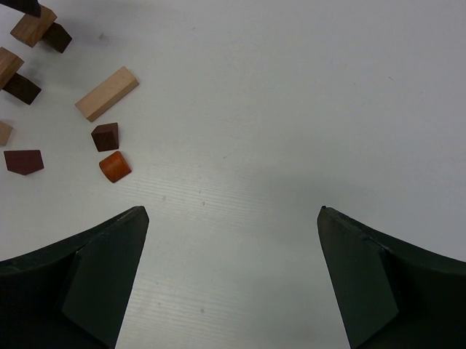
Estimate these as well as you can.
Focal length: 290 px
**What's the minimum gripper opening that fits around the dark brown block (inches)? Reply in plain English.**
About 1.3 inches across.

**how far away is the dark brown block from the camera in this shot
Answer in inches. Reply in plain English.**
Roughly 15.1 inches.

